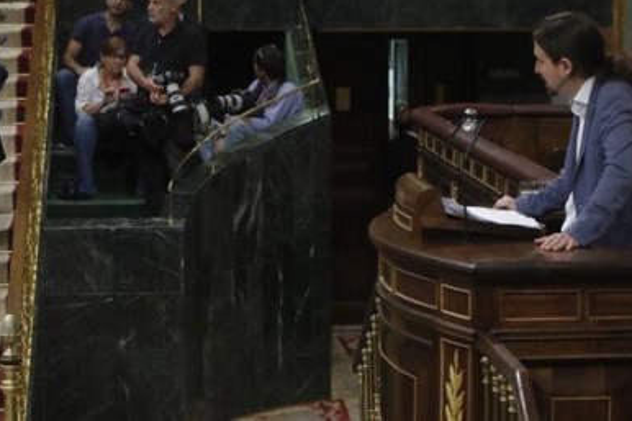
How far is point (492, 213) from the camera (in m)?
4.109
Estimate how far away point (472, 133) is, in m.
4.816
